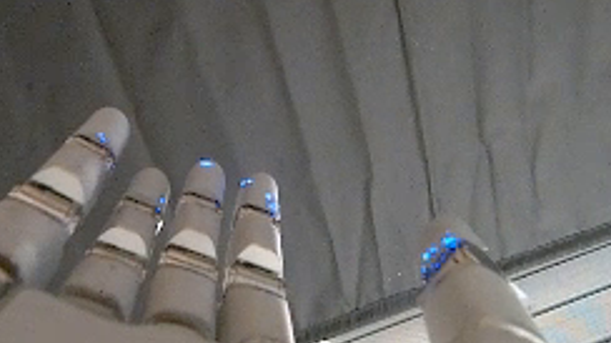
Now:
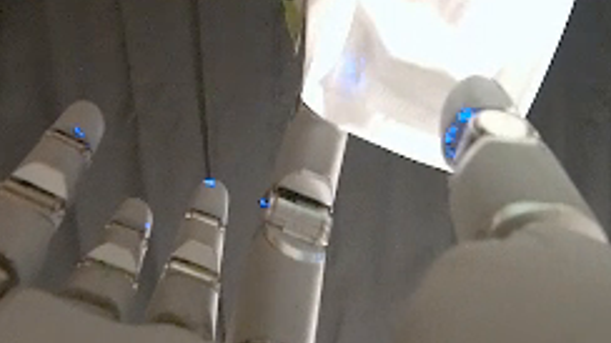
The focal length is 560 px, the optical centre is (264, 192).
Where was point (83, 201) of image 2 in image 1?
[288, 55]
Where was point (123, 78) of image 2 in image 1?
out of view
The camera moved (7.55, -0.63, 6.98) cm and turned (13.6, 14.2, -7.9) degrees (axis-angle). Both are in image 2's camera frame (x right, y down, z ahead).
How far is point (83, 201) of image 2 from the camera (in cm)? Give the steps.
In image 1: (288, 55)
Lens distortion: small, but non-square pixels can throw off triangulation
Depth ≈ 68.0 cm
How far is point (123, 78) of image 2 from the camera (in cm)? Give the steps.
In image 1: out of view, so can't triangulate
Depth ≈ 68.0 cm
